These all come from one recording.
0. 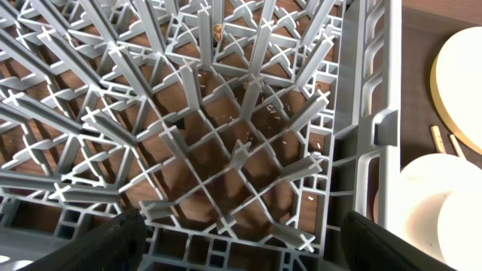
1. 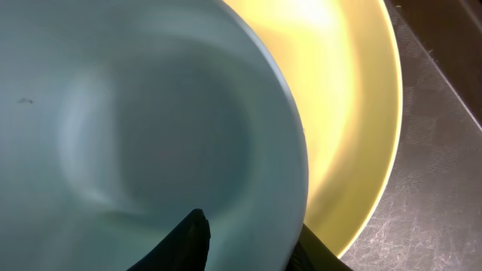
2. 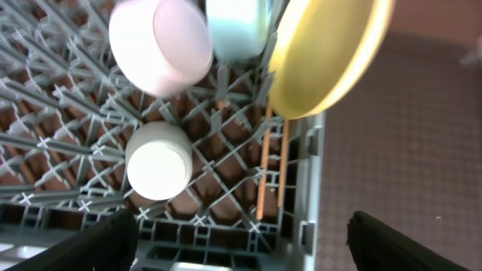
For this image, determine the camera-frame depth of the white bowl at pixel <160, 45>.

about 24 centimeters

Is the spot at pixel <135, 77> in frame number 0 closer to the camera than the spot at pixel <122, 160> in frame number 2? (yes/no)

yes

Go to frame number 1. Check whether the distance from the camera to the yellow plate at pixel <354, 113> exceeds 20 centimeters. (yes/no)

no

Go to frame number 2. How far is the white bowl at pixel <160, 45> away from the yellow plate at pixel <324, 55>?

about 17 centimeters

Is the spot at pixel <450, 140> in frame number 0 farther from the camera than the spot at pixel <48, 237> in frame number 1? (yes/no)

yes

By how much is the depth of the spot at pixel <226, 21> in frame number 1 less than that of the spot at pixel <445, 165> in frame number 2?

26 centimeters

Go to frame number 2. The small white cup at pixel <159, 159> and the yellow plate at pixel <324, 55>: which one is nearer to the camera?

the small white cup

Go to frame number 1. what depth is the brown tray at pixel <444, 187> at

about 11 centimeters

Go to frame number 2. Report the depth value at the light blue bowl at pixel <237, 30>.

about 26 centimeters

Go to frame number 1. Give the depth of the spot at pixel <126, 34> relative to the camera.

about 11 centimeters

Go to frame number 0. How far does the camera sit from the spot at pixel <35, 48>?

about 25 centimeters

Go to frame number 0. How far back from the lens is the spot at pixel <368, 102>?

about 22 centimeters

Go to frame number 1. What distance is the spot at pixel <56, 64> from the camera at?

about 11 centimeters

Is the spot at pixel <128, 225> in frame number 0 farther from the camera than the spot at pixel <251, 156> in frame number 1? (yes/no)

no

